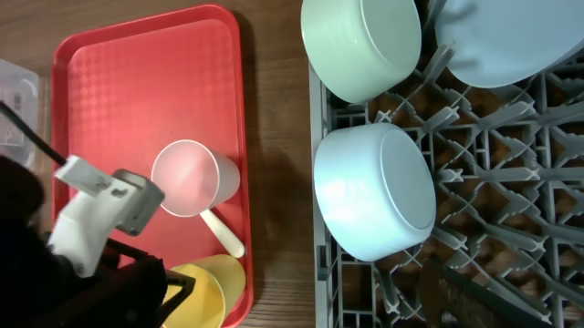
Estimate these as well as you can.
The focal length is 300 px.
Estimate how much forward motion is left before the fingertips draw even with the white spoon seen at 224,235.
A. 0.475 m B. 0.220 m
B.
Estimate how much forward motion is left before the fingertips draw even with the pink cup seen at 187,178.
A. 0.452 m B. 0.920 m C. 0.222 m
C.
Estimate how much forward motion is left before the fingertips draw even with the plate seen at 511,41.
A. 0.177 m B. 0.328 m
A.
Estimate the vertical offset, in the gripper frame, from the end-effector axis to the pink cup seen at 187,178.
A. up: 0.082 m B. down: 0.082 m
B.
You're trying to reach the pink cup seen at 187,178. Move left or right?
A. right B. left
B.
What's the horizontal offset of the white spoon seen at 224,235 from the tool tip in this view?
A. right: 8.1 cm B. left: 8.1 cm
B.
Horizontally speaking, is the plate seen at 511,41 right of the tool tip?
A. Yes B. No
A.
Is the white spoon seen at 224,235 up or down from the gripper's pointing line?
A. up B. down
B.
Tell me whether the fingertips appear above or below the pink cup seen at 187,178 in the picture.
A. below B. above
A.
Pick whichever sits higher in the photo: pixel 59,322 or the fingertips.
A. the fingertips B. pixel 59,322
A.
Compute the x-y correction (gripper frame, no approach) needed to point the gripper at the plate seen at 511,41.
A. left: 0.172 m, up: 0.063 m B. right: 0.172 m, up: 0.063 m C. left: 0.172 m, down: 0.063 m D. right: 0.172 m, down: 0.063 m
B.
